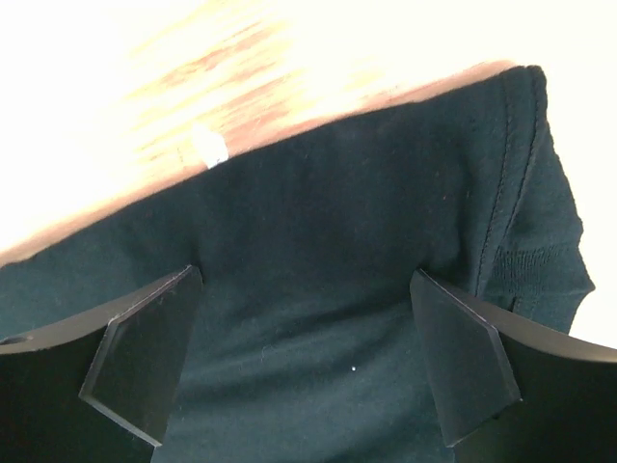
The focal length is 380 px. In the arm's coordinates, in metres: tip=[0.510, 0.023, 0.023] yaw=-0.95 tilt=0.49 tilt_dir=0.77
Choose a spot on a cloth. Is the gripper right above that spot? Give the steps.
Cloth: at (318, 222)
Spot straight below the gripper: (302, 276)
Error right in the image ≈ 0.006 m
Error up in the image ≈ 0.024 m
Image right, in the arm's axes = (cos(yaw), sin(yaw)) = (cos(-0.95), sin(-0.95)) = (0.582, -0.813)
Image up, in the arm's axes = (-sin(yaw), cos(yaw)) = (0.813, 0.582)
Move = error right * image right + error up * image up = 0.006 * (0.582, -0.813) + 0.024 * (0.813, 0.582) = (0.023, 0.009) m
Target = tip + move = (0.510, 0.023) + (0.023, 0.009) = (0.533, 0.032) m
Distance to move = sqrt(0.023^2 + 0.009^2) = 0.025 m
Lined up (within 0.02 m)? 0.025 >= 0.02, so no
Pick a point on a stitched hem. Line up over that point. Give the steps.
Stitched hem: at (501, 212)
Spot straight below the gripper: (302, 276)
Error right in the image ≈ 0.069 m
Error up in the image ≈ 0.032 m
Image right, in the arm's axes = (cos(yaw), sin(yaw)) = (cos(-0.95), sin(-0.95)) = (0.582, -0.813)
Image up, in the arm's axes = (-sin(yaw), cos(yaw)) = (0.813, 0.582)
Move = error right * image right + error up * image up = 0.069 * (0.582, -0.813) + 0.032 * (0.813, 0.582) = (0.066, -0.037) m
Target = tip + move = (0.510, 0.023) + (0.066, -0.037) = (0.576, -0.014) m
Distance to move = sqrt(0.066^2 + (-0.037)^2) = 0.076 m
Lined up before the move (within 0.02 m)? 0.076 >= 0.02, so no
